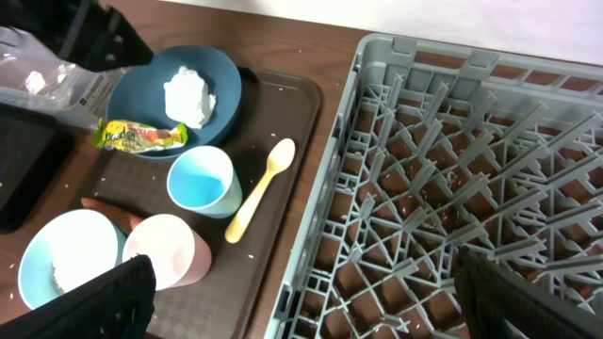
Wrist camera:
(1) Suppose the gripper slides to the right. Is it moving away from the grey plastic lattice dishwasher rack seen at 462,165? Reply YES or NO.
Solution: NO
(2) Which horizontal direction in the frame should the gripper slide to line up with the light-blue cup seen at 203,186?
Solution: left
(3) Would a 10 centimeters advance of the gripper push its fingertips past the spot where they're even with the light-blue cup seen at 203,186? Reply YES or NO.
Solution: NO
